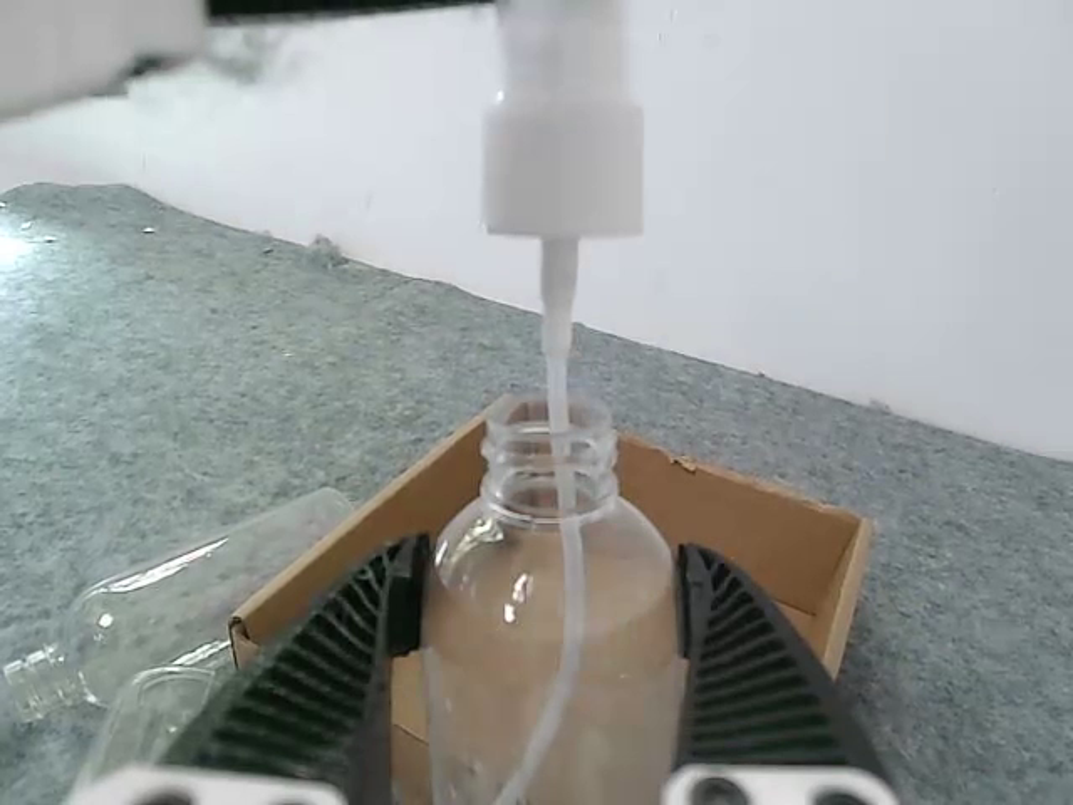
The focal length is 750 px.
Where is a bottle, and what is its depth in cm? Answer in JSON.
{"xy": [493, 602], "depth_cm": 11.3}
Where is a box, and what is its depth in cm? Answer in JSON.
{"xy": [802, 549], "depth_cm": 29.5}
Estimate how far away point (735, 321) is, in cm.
48.0
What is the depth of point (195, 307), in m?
0.498
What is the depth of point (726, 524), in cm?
30.7
